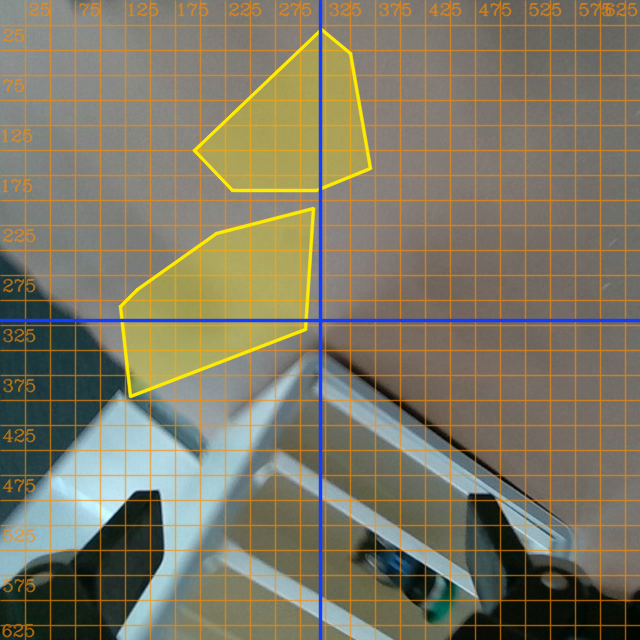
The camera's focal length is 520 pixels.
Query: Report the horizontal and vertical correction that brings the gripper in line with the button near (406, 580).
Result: Right 0.056 metres, down 0.150 metres.
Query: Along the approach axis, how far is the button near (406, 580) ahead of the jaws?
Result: Roughly 0.213 metres.
